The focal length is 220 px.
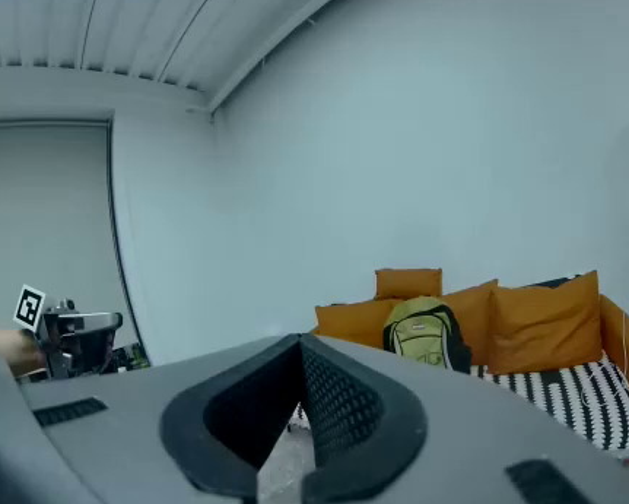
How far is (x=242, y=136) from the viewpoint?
184.0 cm

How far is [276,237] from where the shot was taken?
1.834 meters

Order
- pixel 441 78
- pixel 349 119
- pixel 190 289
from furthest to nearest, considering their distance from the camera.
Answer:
pixel 190 289
pixel 349 119
pixel 441 78

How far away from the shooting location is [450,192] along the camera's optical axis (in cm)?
97.0

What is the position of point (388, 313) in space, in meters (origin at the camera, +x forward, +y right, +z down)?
(1.156, 0.401, 0.334)

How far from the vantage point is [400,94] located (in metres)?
0.970

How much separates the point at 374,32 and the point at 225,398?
161.8 cm

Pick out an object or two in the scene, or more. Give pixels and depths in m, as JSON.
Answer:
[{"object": "backpack", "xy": [422, 335], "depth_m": 0.786}]

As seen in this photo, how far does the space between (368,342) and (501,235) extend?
2.820 ft

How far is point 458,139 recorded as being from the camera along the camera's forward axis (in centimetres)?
87.5

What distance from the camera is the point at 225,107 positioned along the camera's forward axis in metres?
1.918

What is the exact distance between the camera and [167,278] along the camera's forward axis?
1.549m

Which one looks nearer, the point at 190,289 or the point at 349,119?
the point at 349,119

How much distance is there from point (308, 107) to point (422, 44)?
0.816m

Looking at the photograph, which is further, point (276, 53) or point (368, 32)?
point (276, 53)

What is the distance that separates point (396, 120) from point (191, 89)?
1.968m

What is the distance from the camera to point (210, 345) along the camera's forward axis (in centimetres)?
176.2

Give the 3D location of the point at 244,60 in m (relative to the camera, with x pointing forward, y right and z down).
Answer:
(1.356, -0.555, -1.534)
